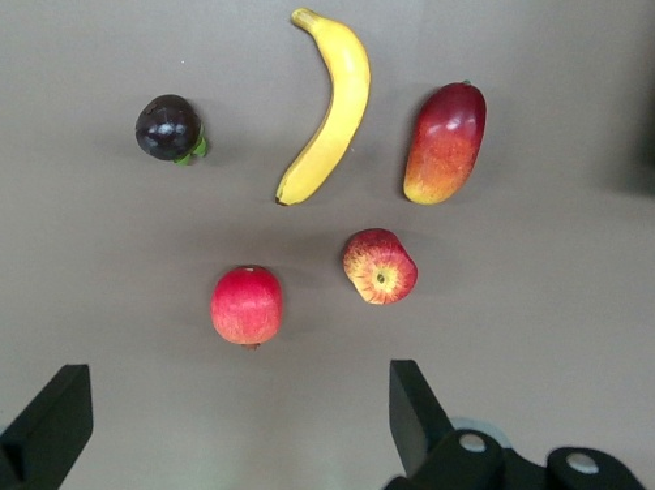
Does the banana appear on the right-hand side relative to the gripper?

yes

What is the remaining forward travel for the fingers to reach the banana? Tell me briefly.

31.1cm forward.

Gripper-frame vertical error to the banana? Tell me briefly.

16.0cm up in the wrist view.

